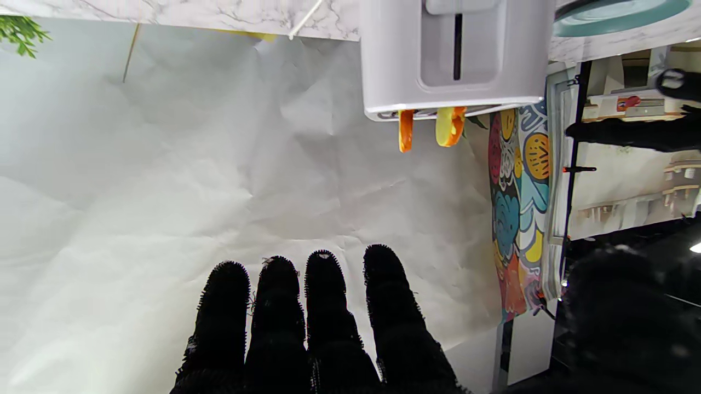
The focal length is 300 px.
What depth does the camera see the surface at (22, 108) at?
Roughly 21.4 inches from the viewpoint.
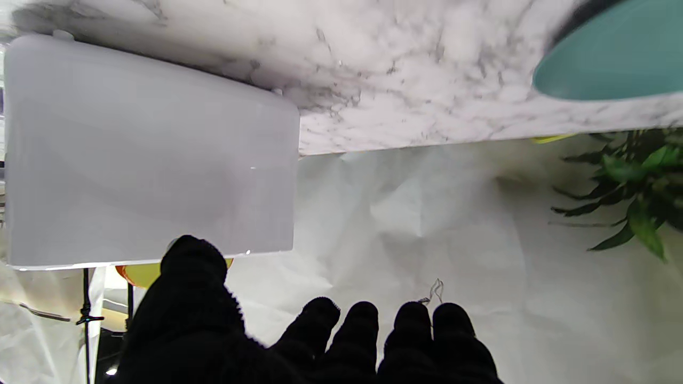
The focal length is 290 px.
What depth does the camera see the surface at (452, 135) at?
Roughly 17.8 inches from the viewpoint.
